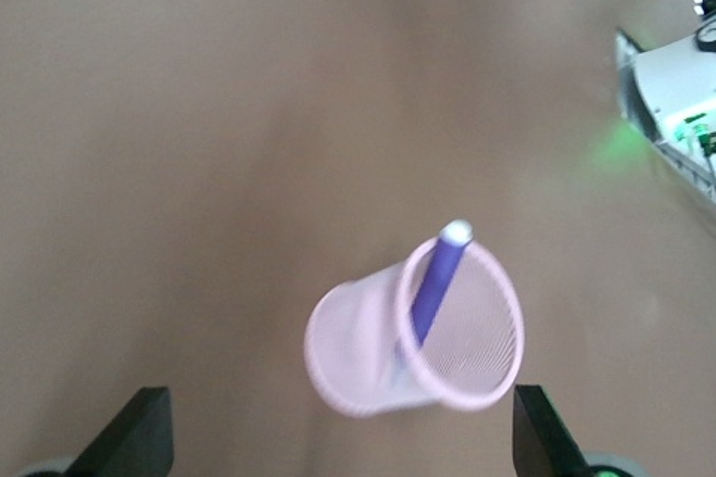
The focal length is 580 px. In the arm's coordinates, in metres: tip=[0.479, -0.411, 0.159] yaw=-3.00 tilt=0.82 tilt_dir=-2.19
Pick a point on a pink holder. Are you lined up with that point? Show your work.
Pink holder: at (409, 340)
Where the gripper would land if lowered vertically: (161, 431)
Offset right in the picture ≈ 0.090 m
Offset up in the picture ≈ 0.040 m
Picture right, in the arm's axes = (cos(yaw), sin(yaw)) = (cos(-3.00), sin(-3.00)) = (-0.990, -0.141)
Picture up, in the arm's axes = (-sin(yaw), cos(yaw)) = (0.141, -0.990)
Move = offset right × picture right + offset up × picture up = 0.090 × (-0.990, -0.141) + 0.040 × (0.141, -0.990) = (-0.083, -0.052) m
Target = tip + move = (0.479, -0.411) + (-0.083, -0.052) = (0.396, -0.463) m
Length of the move = √((-0.083)² + (-0.052)²) = 0.098 m
Lined up (within 0.02 m)? 0.098 ≥ 0.02, so no
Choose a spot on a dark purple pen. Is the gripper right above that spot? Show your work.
Dark purple pen: at (434, 282)
Where the gripper would land if lowered vertically: (161, 431)
Offset right in the picture ≈ 0.102 m
Offset up in the picture ≈ 0.068 m
Picture right, in the arm's axes = (cos(yaw), sin(yaw)) = (cos(-3.00), sin(-3.00)) = (-0.990, -0.141)
Picture up, in the arm's axes = (-sin(yaw), cos(yaw)) = (0.141, -0.990)
Move = offset right × picture right + offset up × picture up = 0.102 × (-0.990, -0.141) + 0.068 × (0.141, -0.990) = (-0.091, -0.082) m
Target = tip + move = (0.479, -0.411) + (-0.091, -0.082) = (0.388, -0.493) m
Length of the move = √((-0.091)² + (-0.082)²) = 0.122 m
Lined up (within 0.02 m)? 0.122 ≥ 0.02, so no
